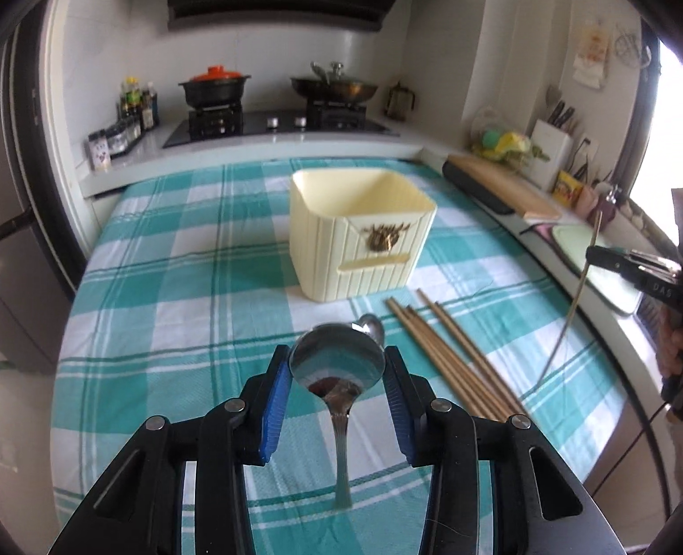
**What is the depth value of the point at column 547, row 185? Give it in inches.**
29.1

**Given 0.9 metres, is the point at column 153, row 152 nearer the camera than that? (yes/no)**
yes

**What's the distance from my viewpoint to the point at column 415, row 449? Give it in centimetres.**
6.6

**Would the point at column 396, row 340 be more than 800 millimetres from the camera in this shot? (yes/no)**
no

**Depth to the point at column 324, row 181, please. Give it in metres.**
0.350

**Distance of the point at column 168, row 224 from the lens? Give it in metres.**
0.424

